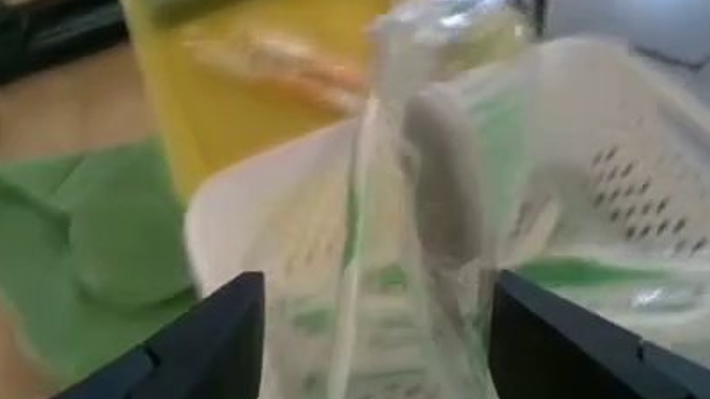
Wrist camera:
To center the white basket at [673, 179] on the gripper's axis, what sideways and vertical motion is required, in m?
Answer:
right: 0.127 m, down: 0.020 m
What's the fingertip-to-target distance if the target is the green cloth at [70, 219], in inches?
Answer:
10.6 in
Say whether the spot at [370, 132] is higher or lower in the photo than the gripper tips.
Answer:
higher
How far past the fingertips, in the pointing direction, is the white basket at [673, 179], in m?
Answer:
0.119 m
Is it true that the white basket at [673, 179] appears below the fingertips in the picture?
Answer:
no
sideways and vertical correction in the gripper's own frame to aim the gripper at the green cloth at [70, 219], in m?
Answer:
left: 0.158 m, down: 0.074 m
